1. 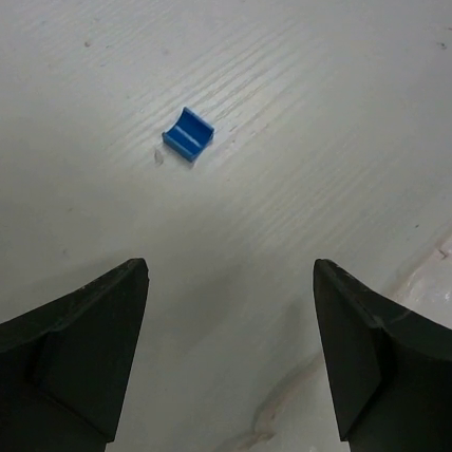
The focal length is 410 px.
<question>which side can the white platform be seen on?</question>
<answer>Right.</answer>
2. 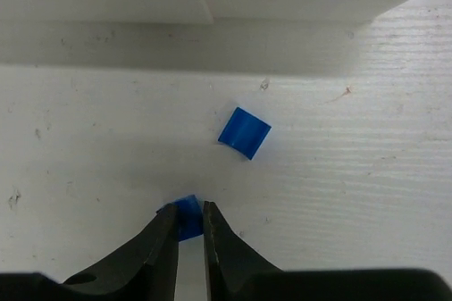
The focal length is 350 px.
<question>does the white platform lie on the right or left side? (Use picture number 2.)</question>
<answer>Right.</answer>
